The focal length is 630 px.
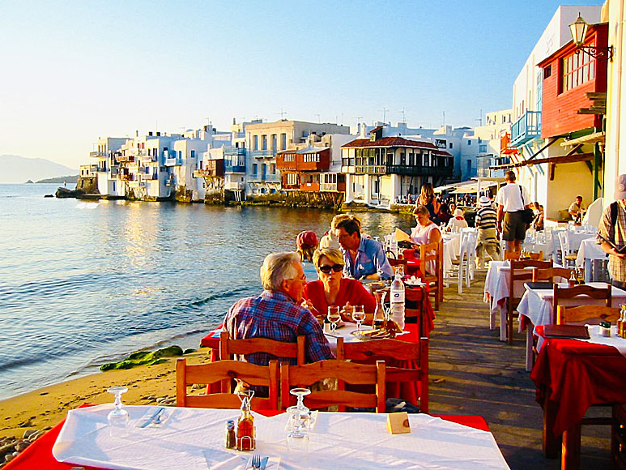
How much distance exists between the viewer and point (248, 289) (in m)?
20.1

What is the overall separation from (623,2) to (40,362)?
492 inches

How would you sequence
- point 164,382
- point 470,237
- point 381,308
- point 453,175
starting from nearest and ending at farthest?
point 381,308 → point 164,382 → point 470,237 → point 453,175

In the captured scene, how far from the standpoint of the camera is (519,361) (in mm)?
6610

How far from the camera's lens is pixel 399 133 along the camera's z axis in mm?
72434

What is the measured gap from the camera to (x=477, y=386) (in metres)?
5.76

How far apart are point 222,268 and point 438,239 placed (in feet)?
59.3

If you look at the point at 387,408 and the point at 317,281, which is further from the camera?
the point at 317,281

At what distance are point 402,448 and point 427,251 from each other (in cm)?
693

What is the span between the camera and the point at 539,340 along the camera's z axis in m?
4.67

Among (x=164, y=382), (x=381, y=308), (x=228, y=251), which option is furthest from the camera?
(x=228, y=251)

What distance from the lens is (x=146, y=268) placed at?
2760 centimetres

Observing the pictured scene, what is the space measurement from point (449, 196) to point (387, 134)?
1369 centimetres

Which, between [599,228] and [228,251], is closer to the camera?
[599,228]

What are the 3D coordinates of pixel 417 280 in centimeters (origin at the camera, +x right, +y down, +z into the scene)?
(117, 51, 708)

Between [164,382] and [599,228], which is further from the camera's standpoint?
[164,382]

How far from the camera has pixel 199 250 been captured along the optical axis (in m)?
35.1

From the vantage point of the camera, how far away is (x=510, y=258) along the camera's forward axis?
8.61m

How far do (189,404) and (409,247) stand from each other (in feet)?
25.7

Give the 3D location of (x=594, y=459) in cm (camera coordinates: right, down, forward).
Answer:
(187, 149, 419)

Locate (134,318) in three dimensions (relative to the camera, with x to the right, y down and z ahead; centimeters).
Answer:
(-443, 206, 1565)

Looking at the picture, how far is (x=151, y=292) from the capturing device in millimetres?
20298

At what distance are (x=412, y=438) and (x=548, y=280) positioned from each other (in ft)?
15.4
